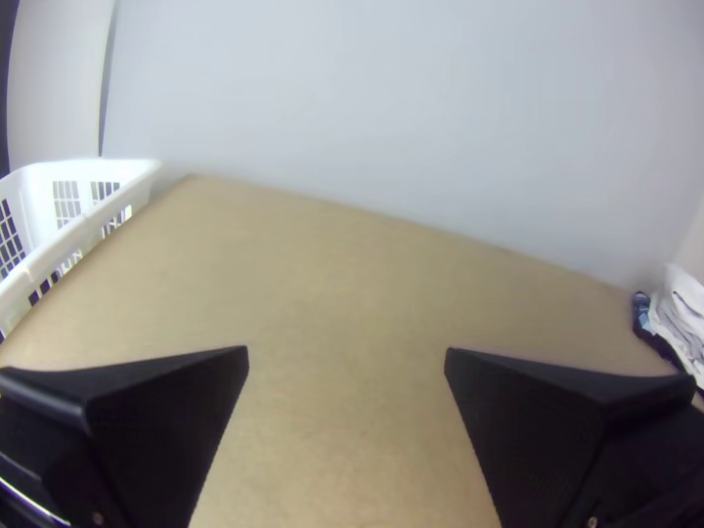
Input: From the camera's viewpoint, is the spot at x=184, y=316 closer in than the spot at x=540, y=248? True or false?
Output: True
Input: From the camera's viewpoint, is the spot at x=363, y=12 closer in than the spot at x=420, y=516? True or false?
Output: False
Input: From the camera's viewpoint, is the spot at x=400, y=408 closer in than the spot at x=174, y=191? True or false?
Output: True
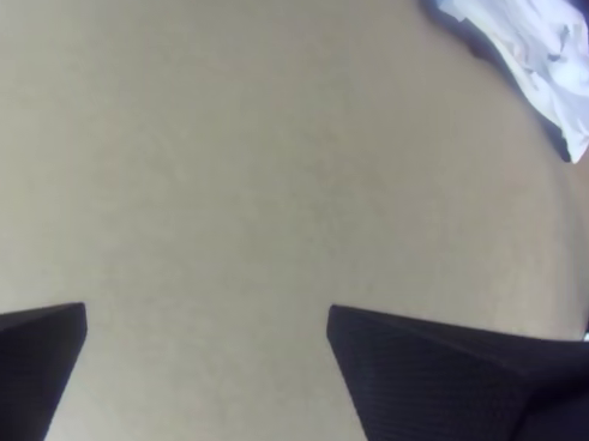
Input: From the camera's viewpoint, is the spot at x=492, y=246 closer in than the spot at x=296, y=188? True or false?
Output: False
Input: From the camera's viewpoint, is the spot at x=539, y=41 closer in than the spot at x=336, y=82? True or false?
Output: False
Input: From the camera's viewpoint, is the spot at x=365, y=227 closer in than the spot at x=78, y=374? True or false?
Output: False
